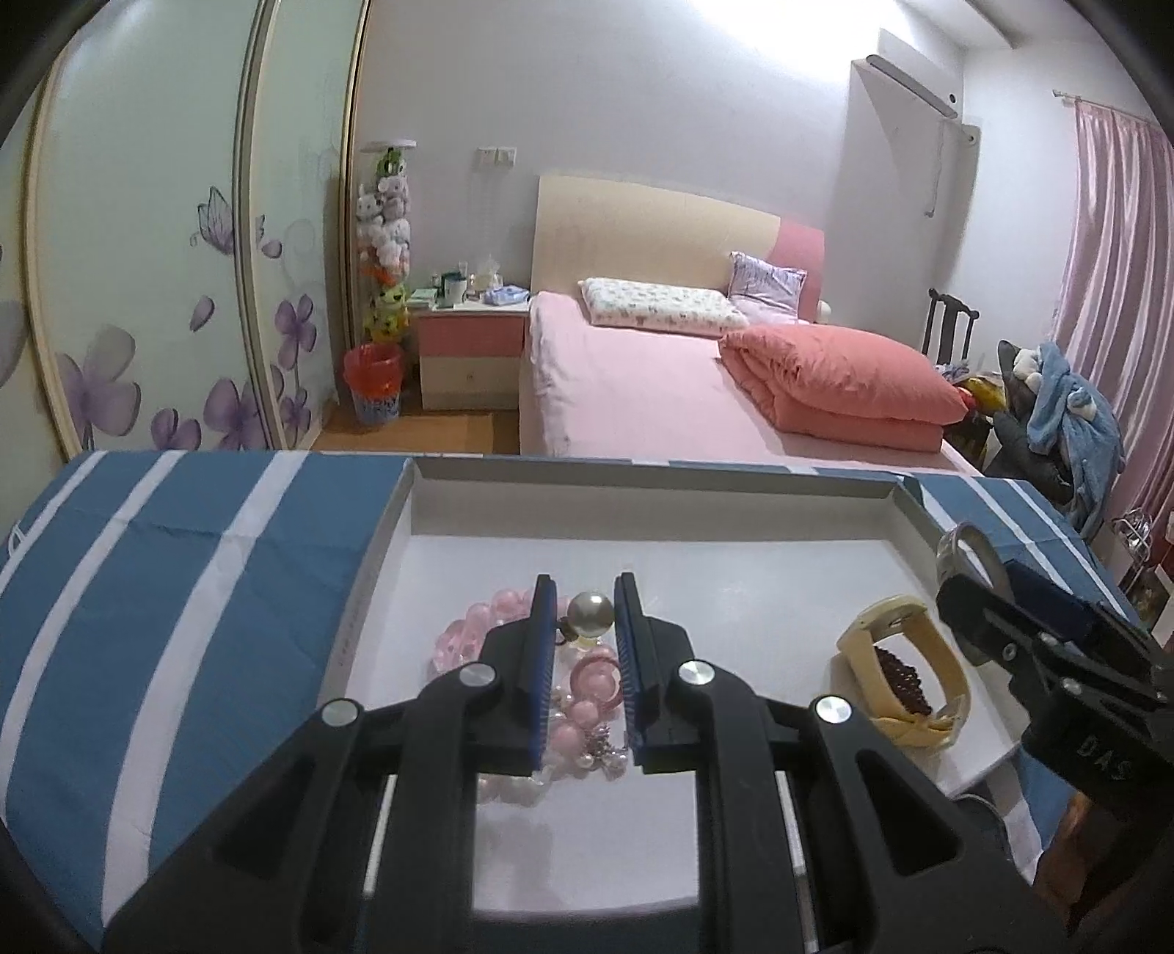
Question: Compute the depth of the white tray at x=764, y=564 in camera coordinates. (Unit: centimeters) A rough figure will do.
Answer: 24

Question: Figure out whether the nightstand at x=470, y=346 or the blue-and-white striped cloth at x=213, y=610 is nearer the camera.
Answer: blue-and-white striped cloth

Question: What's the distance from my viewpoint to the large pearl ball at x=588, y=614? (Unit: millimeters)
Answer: 117

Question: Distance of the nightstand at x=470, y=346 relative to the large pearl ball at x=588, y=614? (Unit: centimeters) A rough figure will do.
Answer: 176

